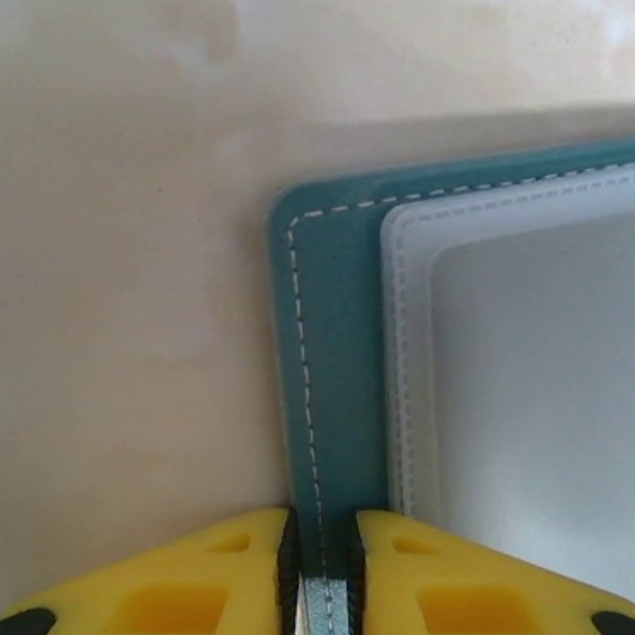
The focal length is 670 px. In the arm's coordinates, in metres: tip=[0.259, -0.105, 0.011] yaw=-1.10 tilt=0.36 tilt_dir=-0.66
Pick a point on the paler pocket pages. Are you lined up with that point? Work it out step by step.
Paler pocket pages: pixel (552, 393)
Spot straight below the gripper: (323, 541)
Offset right in the image ≈ 0.031 m
Offset up in the image ≈ 0.020 m
Image right, in the arm's axes = (cos(yaw), sin(yaw)) = (cos(-1.10), sin(-1.10)) = (0.454, -0.891)
Image up, in the arm's axes = (-sin(yaw), cos(yaw)) = (0.891, 0.454)
Move = offset right * image right + offset up * image up = 0.031 * (0.454, -0.891) + 0.020 * (0.891, 0.454) = (0.032, -0.019) m
New position = tip + move = (0.259, -0.105) + (0.032, -0.019) = (0.291, -0.124) m
Distance to move = sqrt(0.032^2 + (-0.019)^2) = 0.037 m
Lined up (within 0.02 m)? 0.037 >= 0.02, so no
